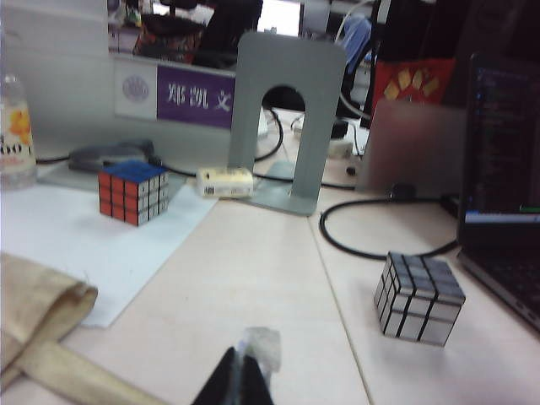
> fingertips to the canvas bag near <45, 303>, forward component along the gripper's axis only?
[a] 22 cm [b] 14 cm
b
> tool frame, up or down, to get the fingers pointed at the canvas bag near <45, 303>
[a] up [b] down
b
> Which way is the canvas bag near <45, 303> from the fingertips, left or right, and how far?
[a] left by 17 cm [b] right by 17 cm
a
